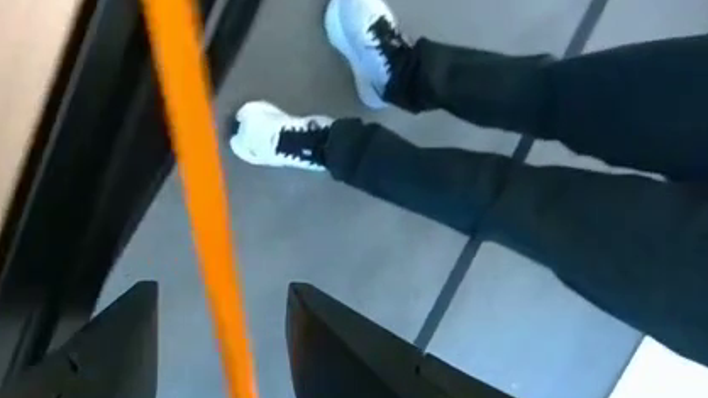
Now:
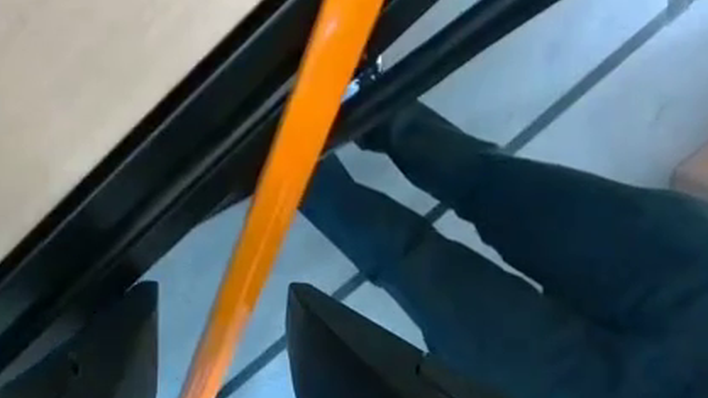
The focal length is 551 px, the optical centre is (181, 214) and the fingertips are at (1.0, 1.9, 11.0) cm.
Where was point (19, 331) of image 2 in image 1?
[46, 321]
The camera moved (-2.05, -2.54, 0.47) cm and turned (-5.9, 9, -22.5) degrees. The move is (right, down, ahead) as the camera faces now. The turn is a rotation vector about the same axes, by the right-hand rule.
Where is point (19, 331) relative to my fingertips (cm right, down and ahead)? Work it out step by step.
Match in image 1: (46, 321)
Lens distortion: small
Without the rotation = (46, 321) rotated by (5.9, -9, 22.5) degrees = (-68, 189)
Shift in y = 189 - 331 = -142 px
Pixels from centre = 189 - 214 = -25 px
Depth = (focal length * move down - pixels from centre * move ahead) / shift = (551 * (-2.54) - (-25) * 0.47) / (-142) = (-1399.54 - (-11.75)) / (-142) = -1387.79 / (-142) = 9.8 cm
Right of the camera = (x - centre x) * depth / focal length = (19 - 181) * 9.8 / 551 = -2.9 cm
Down from the camera = (y - centre y) * depth / focal length = (331 - 214) * 9.8 / 551 = 2.1 cm
From the fingertips = (right, down, depth) - fingertips = (-2.9, 2.1, 9.8) - (1.0, 1.9, 11.0) = (-3.9, 0.2, -1.2) cm
Between the fingers? maybe
